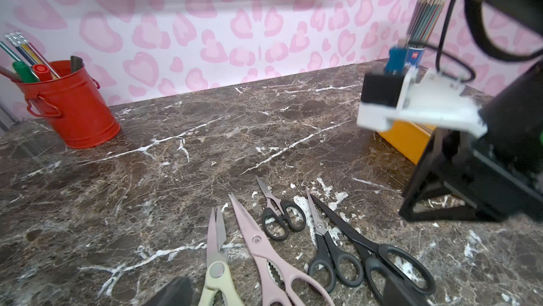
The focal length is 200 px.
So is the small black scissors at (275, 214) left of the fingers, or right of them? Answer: left
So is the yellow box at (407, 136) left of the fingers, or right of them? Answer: right
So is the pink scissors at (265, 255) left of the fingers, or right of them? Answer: left
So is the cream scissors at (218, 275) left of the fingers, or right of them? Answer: left
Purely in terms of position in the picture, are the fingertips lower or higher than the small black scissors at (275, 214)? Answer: lower
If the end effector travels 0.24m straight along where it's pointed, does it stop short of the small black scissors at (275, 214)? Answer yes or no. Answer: no
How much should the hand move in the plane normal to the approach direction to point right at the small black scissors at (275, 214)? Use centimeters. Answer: left: 1.5, down: 9.0
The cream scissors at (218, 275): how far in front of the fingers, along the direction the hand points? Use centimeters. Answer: 8.8
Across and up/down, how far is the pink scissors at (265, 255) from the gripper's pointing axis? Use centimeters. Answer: left: 2.5, down: 10.3
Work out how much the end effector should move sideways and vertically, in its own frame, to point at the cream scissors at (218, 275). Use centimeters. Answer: left: 7.4, down: 10.7
